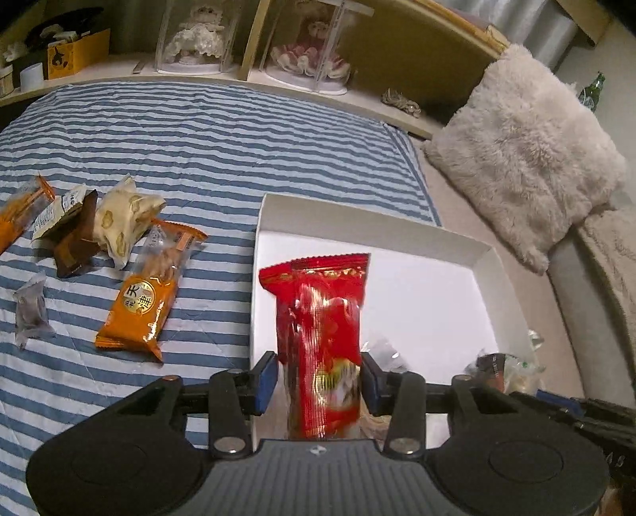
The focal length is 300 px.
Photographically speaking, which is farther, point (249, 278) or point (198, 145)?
point (198, 145)

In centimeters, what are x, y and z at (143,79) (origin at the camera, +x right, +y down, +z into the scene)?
(-33.5, -40.8, 39.2)

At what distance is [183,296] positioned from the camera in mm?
248

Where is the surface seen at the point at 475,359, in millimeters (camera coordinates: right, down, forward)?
(192, 84, 317)

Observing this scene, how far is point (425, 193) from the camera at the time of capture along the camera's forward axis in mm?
445

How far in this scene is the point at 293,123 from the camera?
1.394 ft

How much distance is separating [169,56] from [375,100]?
1.568 ft

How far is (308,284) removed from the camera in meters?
0.143

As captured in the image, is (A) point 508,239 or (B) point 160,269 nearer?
(B) point 160,269

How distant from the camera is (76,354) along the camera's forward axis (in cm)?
18.1

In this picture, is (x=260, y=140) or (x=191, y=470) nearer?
(x=191, y=470)

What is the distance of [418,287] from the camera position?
34.3 cm

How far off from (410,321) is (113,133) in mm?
464

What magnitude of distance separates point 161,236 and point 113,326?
3.75 inches

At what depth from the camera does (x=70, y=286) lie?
0.668 feet

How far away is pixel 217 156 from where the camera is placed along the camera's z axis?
0.341 meters

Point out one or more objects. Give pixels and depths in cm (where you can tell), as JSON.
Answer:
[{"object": "small clear-wrapped sweet", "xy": [30, 310]}, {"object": "orange packet", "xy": [145, 306], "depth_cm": 20.6}, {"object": "brown packet", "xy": [76, 242], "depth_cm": 20.0}, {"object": "long red snack packet", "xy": [324, 318], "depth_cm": 13.6}, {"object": "white box", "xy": [489, 254], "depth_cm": 37.2}, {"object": "striped blanket", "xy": [223, 151], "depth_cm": 34.8}]

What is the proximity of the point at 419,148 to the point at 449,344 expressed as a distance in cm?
45.9
